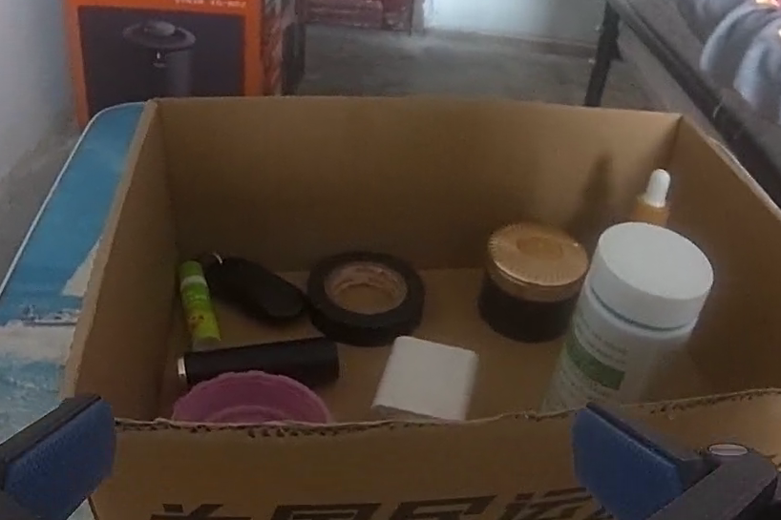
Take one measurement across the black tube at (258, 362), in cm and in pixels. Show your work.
Physical size ≈ 7.5 cm
Opposite edges: (179, 362), (340, 362)
Size in pixels = 340 - 179 = 161 px
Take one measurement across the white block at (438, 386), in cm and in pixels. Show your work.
Physical size ≈ 4.2 cm
Opposite edges: (381, 373), (472, 394)
Size in pixels = sqrt((472 - 381)^2 + (394 - 373)^2) = 93 px
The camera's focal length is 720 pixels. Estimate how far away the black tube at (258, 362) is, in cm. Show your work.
Depth = focal length * physical size / size in pixels = 720 * 7.5 / 161 = 33.5 cm
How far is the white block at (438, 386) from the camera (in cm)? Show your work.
Depth = focal length * physical size / size in pixels = 720 * 4.2 / 93 = 32.5 cm
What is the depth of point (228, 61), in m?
1.332
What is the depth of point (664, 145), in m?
0.392
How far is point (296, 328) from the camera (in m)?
0.377
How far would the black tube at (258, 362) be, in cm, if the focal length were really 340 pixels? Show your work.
Depth = focal length * physical size / size in pixels = 340 * 7.5 / 161 = 15.8 cm
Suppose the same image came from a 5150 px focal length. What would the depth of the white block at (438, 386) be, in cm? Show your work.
Depth = focal length * physical size / size in pixels = 5150 * 4.2 / 93 = 232.6 cm
